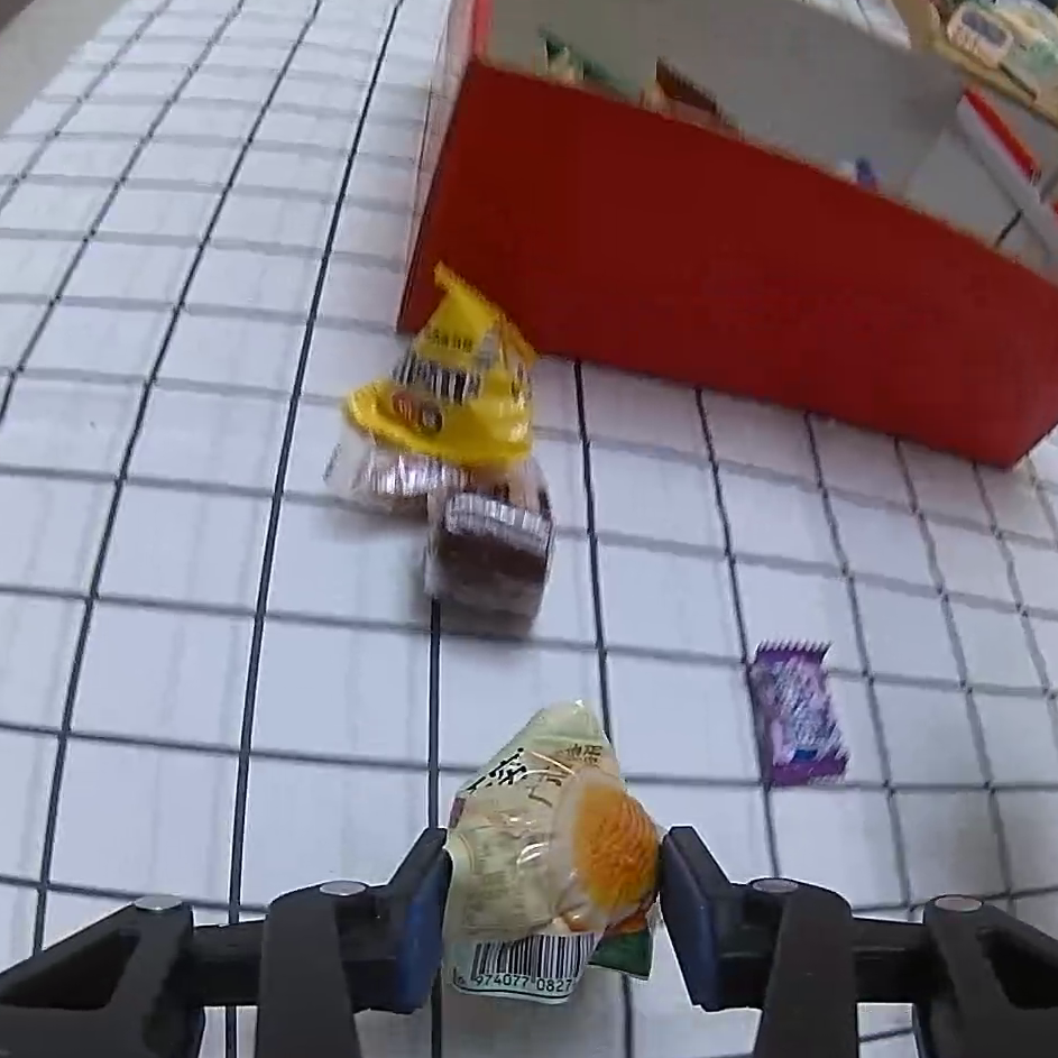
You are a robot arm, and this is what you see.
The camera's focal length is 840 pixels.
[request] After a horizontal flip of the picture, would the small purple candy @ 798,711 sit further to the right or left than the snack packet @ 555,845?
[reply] Left.
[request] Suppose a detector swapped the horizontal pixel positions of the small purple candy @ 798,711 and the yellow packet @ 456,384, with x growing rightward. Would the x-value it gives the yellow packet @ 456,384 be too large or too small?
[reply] Too large.
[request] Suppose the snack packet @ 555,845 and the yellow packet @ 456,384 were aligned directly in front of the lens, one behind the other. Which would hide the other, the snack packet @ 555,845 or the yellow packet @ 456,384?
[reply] The snack packet.
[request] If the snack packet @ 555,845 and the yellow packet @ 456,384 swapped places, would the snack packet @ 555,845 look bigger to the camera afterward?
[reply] No.
